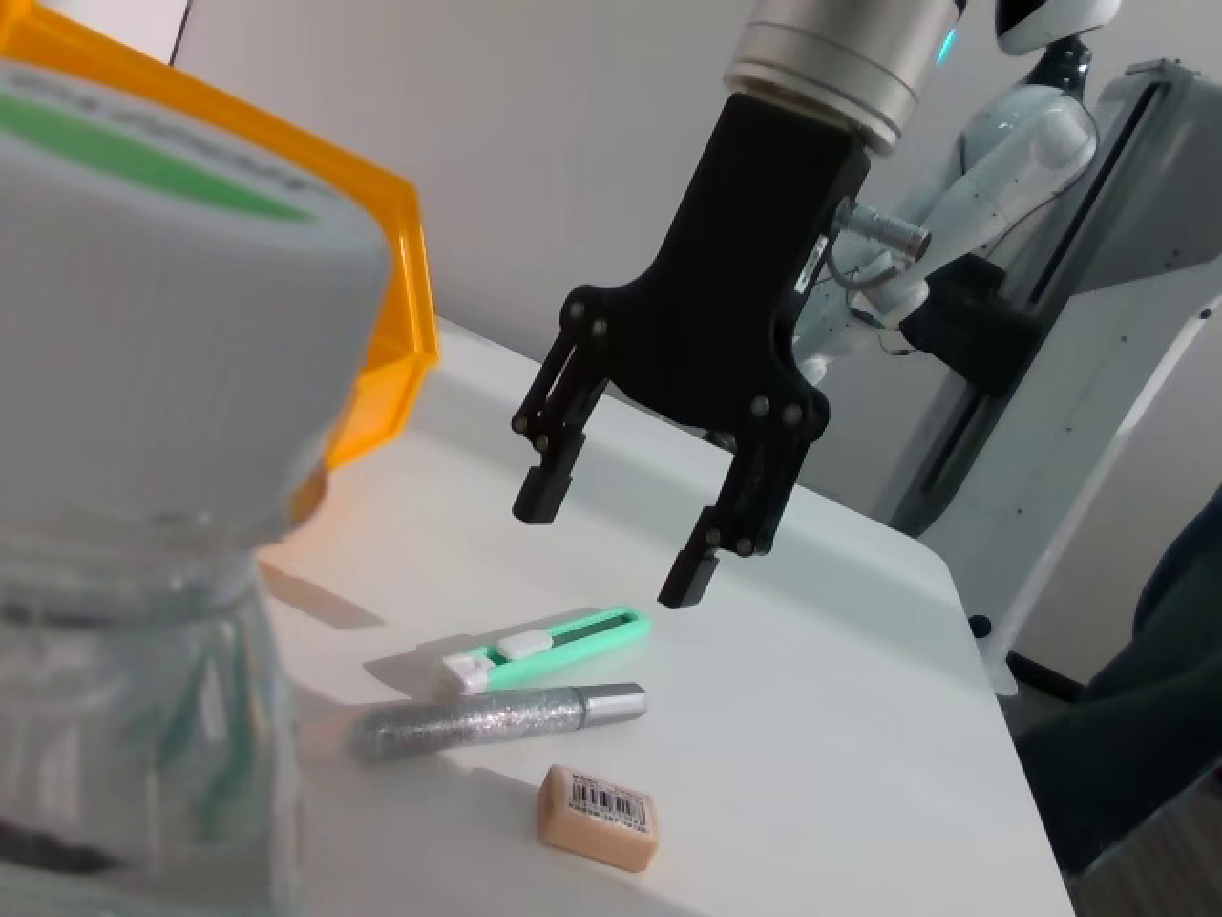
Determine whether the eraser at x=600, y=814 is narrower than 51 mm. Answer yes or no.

Yes.

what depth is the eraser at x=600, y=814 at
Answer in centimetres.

Around 32.0 cm.

